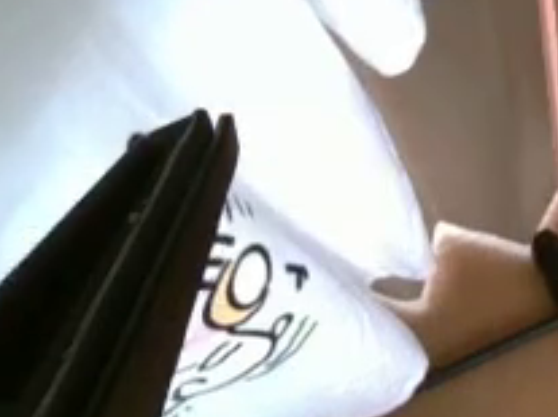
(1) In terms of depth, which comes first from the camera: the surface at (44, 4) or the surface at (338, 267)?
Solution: The surface at (44, 4) is nearer.
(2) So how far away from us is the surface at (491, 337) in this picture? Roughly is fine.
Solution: I'd say 1145 mm.
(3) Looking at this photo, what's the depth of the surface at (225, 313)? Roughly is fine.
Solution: It's roughly 488 mm from the lens.
